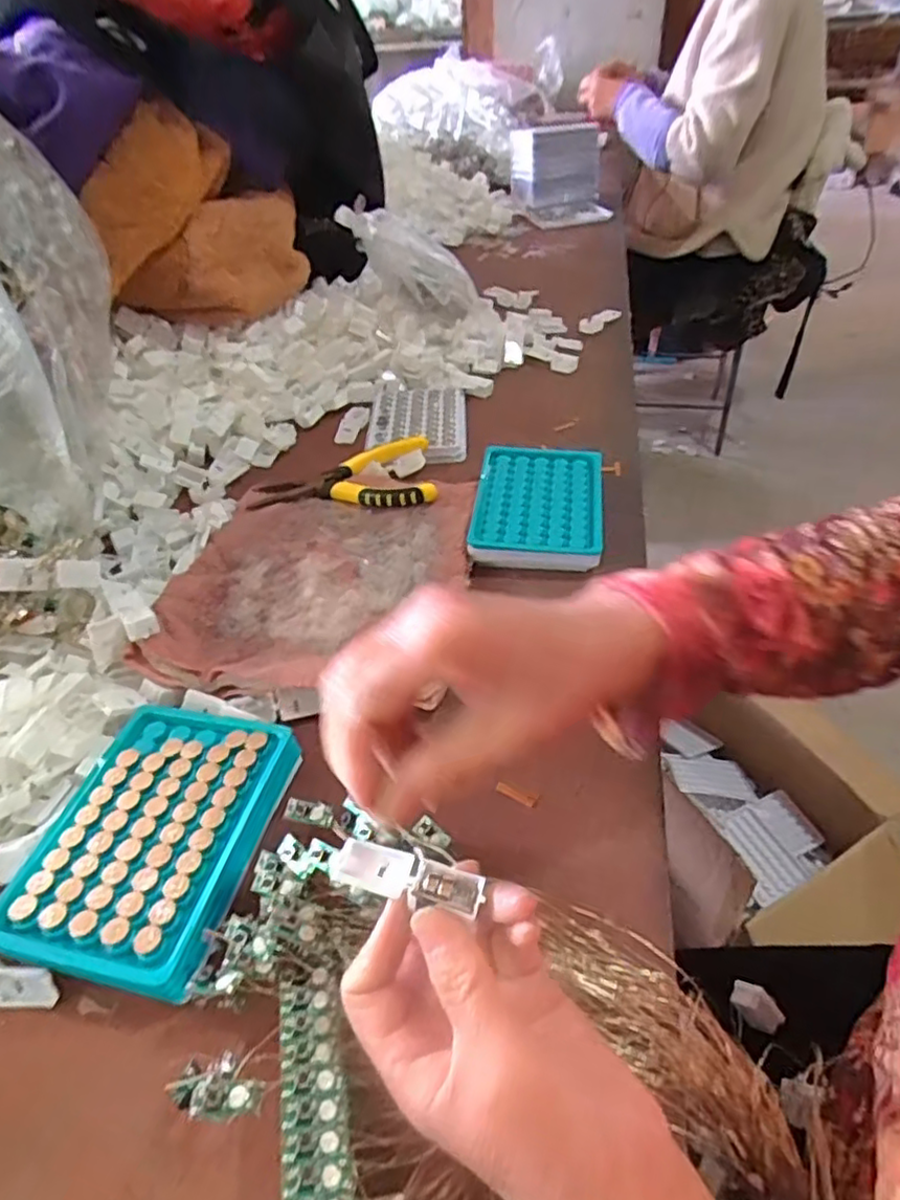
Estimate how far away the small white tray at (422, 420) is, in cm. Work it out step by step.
Edge pixels: (367, 426), (466, 425)
True size parallel to the image plane ≈ 9.5 cm
Size in the image = √((466 - 367)² + (426 - 425)²) = 99 px
Focal length ≈ 690 px
Distance from the camera = focal length · true size / size in the image = 690 · 9.5 / 99 = 66.2 cm
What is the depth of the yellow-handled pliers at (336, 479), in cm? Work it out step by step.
Edge pixels: (247, 508), (427, 441)
True size parallel to the image plane ≈ 16.1 cm
Size in the image = √((427 - 247)² + (508 - 441)²) = 192 px
Distance from the camera = focal length · true size / size in the image = 690 · 16.1 / 192 = 57.9 cm
